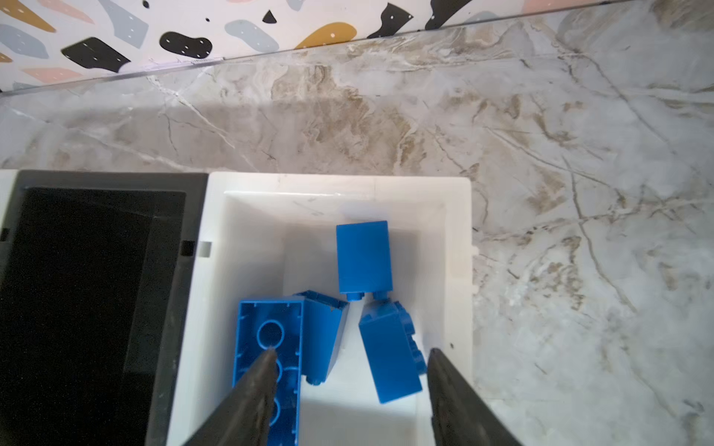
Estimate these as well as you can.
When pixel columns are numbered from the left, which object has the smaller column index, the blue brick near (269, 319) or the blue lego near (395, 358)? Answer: the blue brick
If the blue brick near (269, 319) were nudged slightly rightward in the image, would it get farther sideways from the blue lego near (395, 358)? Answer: no
